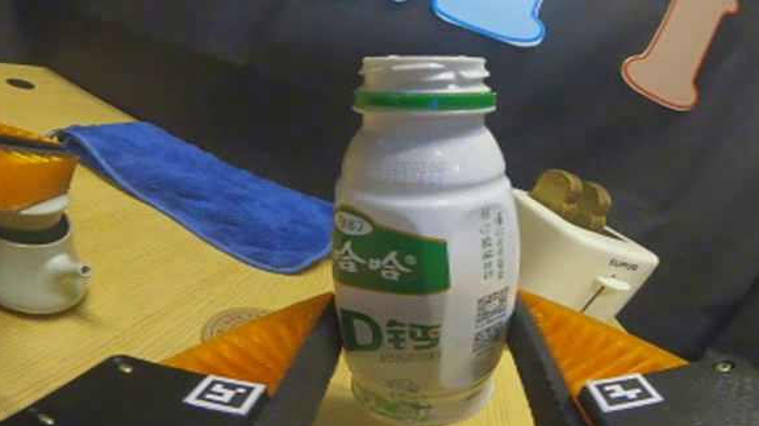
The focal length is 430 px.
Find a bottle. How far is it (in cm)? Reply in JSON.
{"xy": [428, 217], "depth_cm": 10.5}
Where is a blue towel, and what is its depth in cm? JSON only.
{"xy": [253, 217], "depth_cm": 41.0}
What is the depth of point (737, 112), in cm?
50.2
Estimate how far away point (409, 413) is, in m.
0.13
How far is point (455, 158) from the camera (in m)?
0.11
